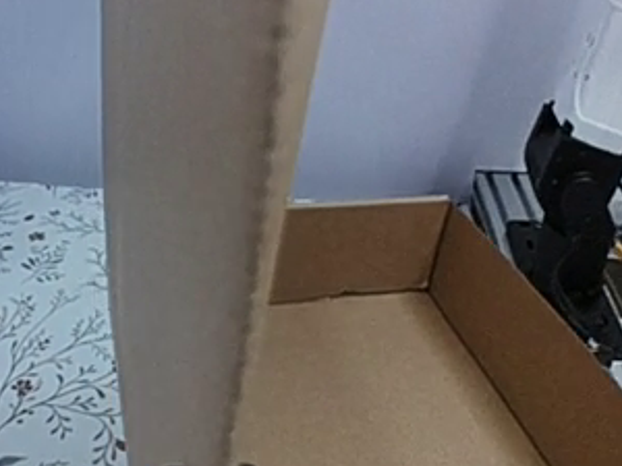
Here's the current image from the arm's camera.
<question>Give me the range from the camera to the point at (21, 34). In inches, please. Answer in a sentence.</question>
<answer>The camera is separated from the point at (21, 34) by 27.9 inches.</answer>
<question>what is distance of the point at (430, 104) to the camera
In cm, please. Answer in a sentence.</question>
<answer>In camera coordinates, the point at (430, 104) has a depth of 74.6 centimetres.</answer>
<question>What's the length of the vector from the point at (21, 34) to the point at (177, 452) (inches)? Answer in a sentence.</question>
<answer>The distance of the point at (21, 34) from the point at (177, 452) is about 28.6 inches.</answer>
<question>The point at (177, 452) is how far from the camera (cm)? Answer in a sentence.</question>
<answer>In camera coordinates, the point at (177, 452) has a depth of 9.4 centimetres.</answer>
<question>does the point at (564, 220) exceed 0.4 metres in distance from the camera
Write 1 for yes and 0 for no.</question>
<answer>1</answer>
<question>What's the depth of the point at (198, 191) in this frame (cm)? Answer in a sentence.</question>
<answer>The distance from the camera to the point at (198, 191) is 7.3 centimetres.</answer>
